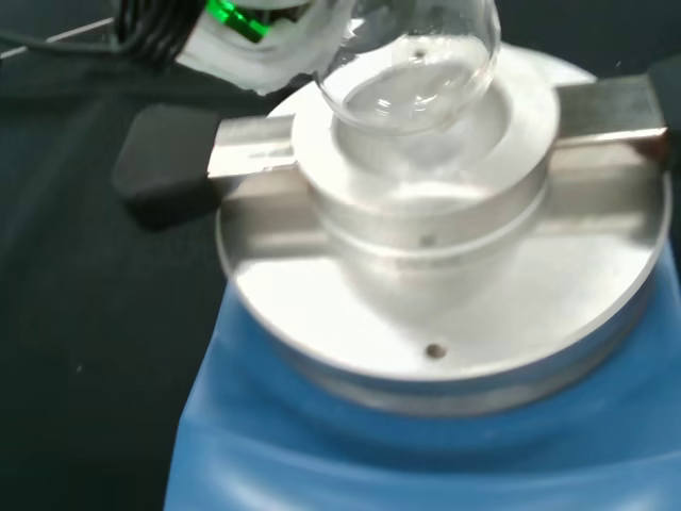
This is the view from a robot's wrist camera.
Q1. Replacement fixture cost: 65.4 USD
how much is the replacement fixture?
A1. 65.4 USD

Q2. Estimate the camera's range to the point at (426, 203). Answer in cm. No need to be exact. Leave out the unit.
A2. 17

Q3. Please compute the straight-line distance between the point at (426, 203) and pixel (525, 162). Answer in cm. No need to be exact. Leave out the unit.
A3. 3

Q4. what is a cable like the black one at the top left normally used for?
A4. carrying power or signals

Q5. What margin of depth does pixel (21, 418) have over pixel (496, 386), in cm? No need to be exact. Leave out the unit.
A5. 11

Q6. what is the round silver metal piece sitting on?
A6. The round silver metal piece is sitting on something smooth and blue.

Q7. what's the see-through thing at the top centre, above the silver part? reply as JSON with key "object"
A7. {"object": "clear rounded glass-like container"}

